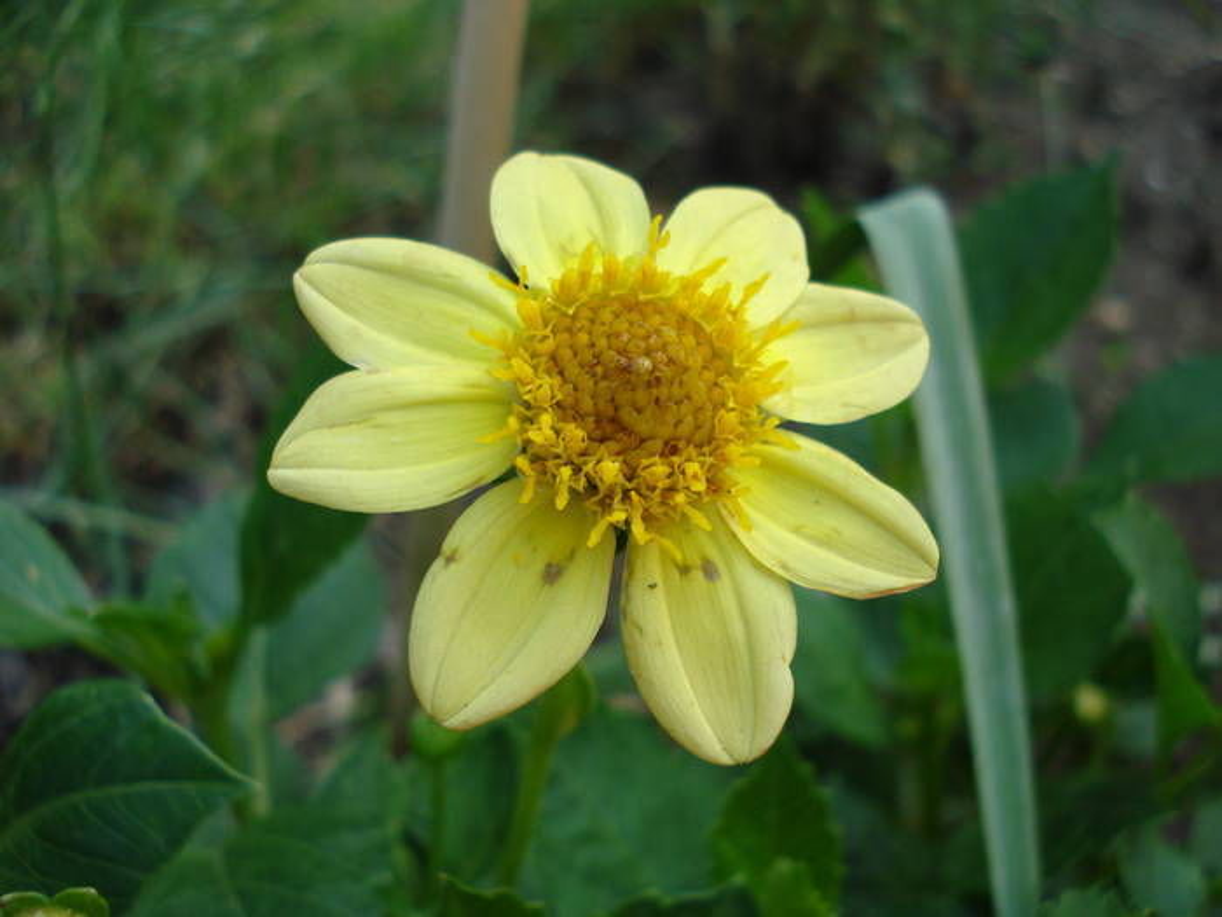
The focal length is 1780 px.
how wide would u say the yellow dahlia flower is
8.0 centimeters.
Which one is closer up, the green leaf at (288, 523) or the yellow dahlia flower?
The yellow dahlia flower.
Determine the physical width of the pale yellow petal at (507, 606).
2.0 centimeters.
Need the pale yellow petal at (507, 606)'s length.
2.9 centimeters.
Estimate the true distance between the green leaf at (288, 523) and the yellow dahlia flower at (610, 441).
5.6 centimeters.
